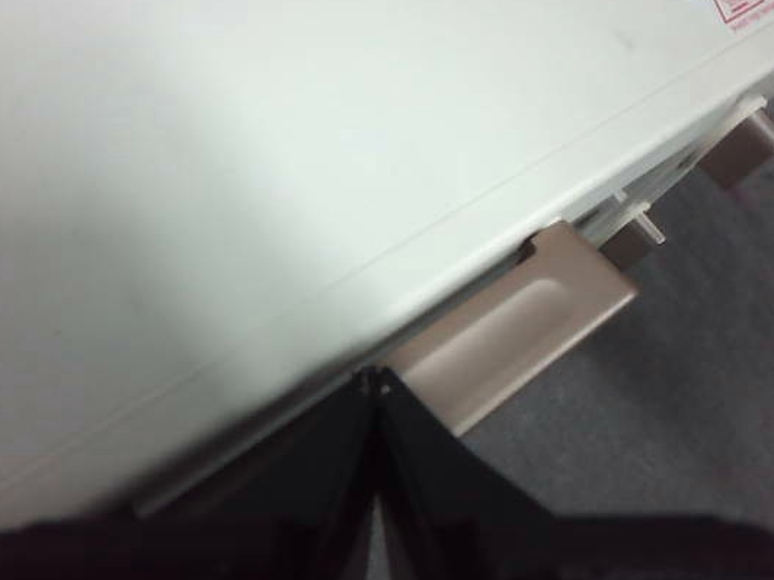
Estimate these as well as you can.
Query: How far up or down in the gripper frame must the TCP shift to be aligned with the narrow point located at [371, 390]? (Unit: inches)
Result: up by 0.3 inches
